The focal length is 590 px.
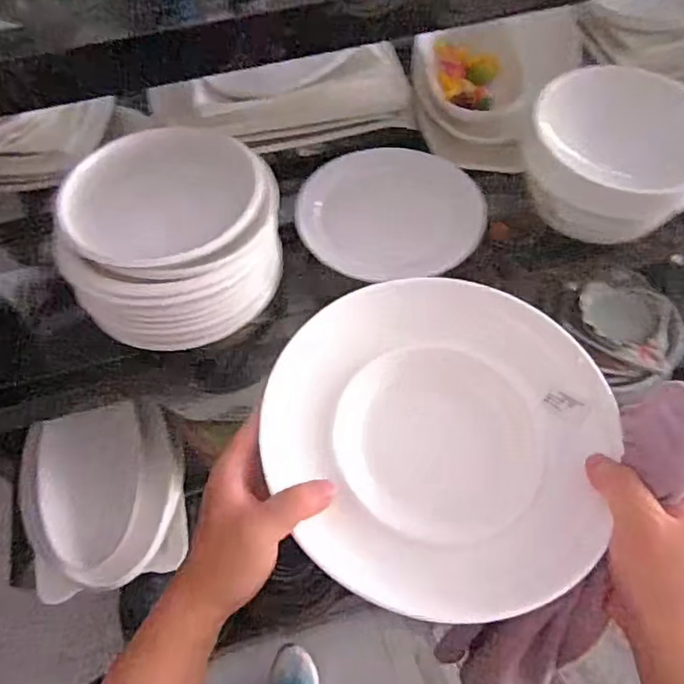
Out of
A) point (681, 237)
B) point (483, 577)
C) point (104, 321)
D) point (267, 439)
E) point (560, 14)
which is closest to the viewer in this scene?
point (483, 577)

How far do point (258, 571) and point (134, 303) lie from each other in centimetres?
39.9

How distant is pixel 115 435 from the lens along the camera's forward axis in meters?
0.949

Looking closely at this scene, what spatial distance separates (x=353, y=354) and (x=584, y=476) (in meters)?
0.185

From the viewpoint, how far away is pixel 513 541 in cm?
38.5

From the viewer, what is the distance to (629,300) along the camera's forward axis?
1.021m

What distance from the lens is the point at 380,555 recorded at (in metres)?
0.369

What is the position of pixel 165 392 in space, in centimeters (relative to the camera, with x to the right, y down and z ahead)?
(-28.7, 8.1, 95.5)

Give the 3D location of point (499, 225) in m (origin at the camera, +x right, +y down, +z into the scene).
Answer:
(0.263, -0.196, 0.988)

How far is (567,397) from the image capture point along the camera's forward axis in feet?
1.439

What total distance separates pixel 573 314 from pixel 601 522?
2.178 ft

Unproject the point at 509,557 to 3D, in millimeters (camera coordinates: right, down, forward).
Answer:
(106, 137, 373)

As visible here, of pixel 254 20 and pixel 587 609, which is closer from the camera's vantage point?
pixel 587 609

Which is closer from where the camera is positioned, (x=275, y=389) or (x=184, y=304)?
(x=275, y=389)

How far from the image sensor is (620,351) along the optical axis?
962 millimetres

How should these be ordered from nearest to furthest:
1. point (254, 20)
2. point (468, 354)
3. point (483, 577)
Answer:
point (483, 577), point (468, 354), point (254, 20)

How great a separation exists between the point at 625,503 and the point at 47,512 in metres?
0.839

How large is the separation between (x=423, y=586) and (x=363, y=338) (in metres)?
0.188

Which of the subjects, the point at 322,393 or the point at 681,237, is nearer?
the point at 322,393

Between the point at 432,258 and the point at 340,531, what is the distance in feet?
1.480

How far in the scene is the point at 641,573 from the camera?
0.355 m

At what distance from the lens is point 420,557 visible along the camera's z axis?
37.3 centimetres

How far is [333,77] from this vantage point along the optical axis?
914 millimetres
